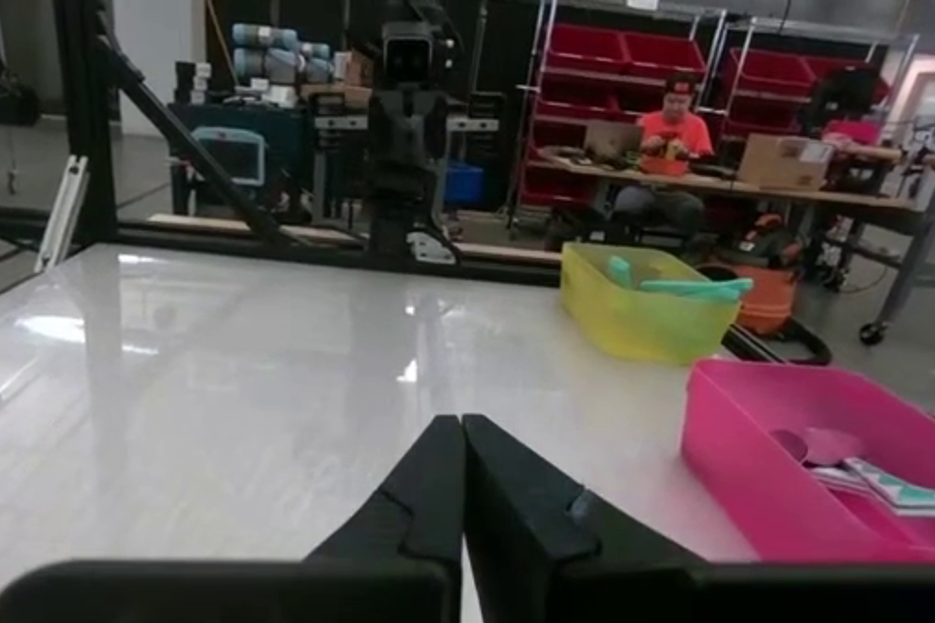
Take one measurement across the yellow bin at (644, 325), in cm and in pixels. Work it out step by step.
Physical size: about 17.7 cm
Edges: (562, 295), (736, 314)
Size in pixels = sqrt((736 - 562)^2 + (314 - 295)^2) = 175 px
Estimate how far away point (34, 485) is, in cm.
32.3
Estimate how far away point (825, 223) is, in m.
3.31
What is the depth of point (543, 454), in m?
0.41
